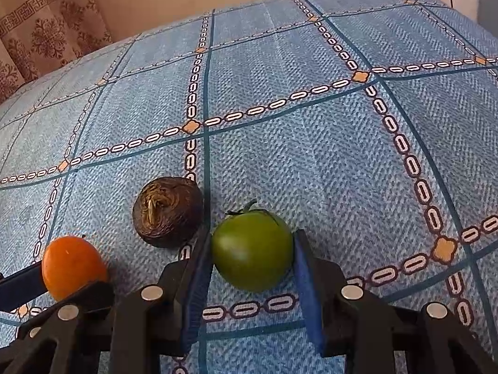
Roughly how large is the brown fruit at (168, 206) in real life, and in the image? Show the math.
Physical size ~ 3.8 cm
Endpoints: (163, 248), (173, 177)
Size in the image = sqrt((173 - 163)**2 + (248 - 177)**2) = 72 px
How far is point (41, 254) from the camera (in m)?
0.16
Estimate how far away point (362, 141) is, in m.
0.16
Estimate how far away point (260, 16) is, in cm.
32.4
